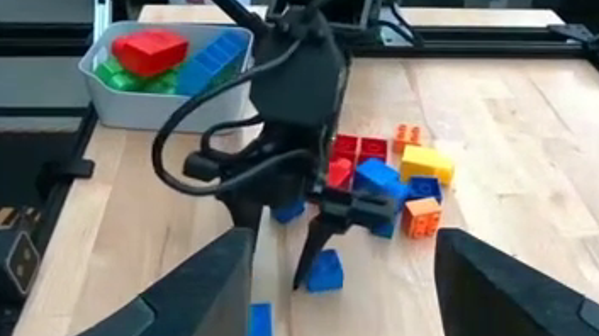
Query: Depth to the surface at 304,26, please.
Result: The surface at 304,26 has a depth from the camera of 36 centimeters.
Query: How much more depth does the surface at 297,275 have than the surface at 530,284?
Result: From the camera, the surface at 297,275 is more distant than the surface at 530,284 by 40 centimeters.
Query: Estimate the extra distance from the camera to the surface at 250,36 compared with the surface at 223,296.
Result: The additional distance from the camera to the surface at 250,36, beyond the surface at 223,296, is 62 centimeters.
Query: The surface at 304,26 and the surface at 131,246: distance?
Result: A string stretched from the surface at 304,26 to the surface at 131,246 would measure 29 centimeters.
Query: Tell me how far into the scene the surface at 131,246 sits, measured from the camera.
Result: From the viewpoint of this photo, the surface at 131,246 is 53 centimeters away.
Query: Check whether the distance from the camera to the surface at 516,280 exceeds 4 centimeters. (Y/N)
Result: Y
